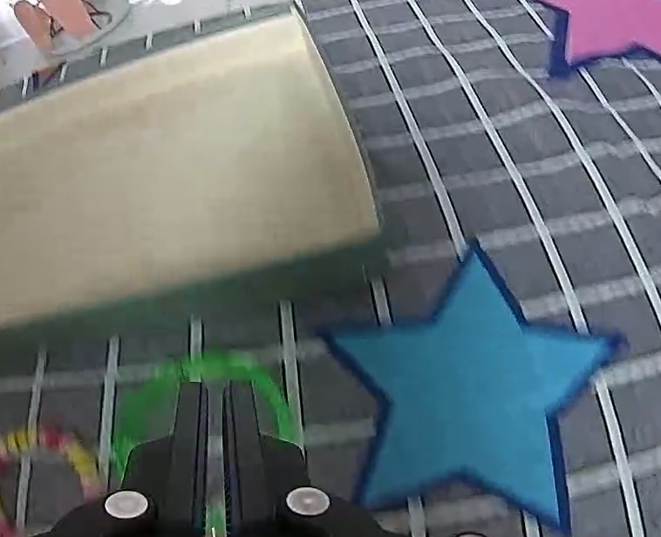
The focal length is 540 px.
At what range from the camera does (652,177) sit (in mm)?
252

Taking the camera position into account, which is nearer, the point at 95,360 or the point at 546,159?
the point at 95,360

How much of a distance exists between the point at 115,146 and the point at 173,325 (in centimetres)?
15.2

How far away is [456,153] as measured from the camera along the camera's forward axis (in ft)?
0.923

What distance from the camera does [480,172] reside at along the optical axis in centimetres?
27.2

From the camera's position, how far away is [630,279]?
0.735ft

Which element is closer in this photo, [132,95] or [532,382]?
[532,382]

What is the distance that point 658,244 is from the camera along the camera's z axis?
231 millimetres

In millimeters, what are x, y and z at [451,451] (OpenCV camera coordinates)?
(49, 69, 196)

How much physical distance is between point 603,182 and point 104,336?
0.266 meters

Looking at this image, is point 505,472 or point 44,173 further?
point 44,173

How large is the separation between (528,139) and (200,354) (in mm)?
207

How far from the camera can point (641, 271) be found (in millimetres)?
225

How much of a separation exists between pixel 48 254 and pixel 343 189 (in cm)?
17.2

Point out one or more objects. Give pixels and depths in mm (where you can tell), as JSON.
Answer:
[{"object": "green ring bracelet", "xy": [142, 400]}, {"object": "purple star", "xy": [630, 23], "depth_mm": 333}, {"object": "blue star", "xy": [468, 393], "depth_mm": 208}, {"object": "grey checked cloth", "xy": [573, 193], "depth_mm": 256}]

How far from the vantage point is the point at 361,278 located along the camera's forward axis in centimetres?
23.9

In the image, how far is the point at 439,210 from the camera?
262mm

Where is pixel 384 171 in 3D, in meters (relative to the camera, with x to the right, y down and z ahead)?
(0.029, -0.051, 0.282)
